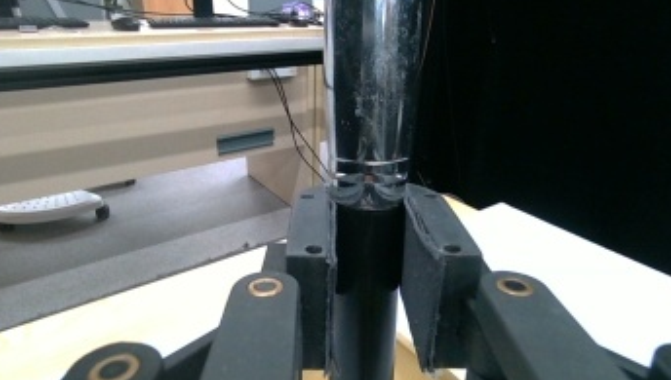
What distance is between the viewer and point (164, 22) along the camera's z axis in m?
1.325

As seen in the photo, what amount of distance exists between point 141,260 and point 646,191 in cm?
148.8

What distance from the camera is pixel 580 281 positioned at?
0.379 metres

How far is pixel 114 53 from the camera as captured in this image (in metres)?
1.040

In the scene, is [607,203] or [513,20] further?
[513,20]

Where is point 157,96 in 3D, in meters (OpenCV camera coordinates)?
(-0.522, -0.273, 1.220)

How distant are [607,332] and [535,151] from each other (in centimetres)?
98.2

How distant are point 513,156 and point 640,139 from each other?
33.5cm

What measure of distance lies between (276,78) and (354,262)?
1377 millimetres

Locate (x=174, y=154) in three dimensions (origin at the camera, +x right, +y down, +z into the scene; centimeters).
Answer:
(-51.4, -11.2, 133.4)

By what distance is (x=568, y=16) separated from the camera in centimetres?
105.5

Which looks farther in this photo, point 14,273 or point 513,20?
point 14,273

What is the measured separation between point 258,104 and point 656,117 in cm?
108.1

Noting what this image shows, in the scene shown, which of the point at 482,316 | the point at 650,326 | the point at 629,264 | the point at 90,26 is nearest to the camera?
the point at 482,316

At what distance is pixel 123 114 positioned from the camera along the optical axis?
3.905 ft

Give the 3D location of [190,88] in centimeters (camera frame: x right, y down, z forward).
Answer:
(-44.0, -30.6, 126.6)

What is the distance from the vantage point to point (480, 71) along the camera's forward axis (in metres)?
1.302

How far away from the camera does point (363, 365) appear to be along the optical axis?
9.7 centimetres

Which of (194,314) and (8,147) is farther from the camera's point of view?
(8,147)

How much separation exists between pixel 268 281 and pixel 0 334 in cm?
36.7

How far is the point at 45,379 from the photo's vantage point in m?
0.265

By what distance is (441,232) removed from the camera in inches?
3.22

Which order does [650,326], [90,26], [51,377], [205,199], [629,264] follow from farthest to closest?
[205,199], [90,26], [629,264], [650,326], [51,377]
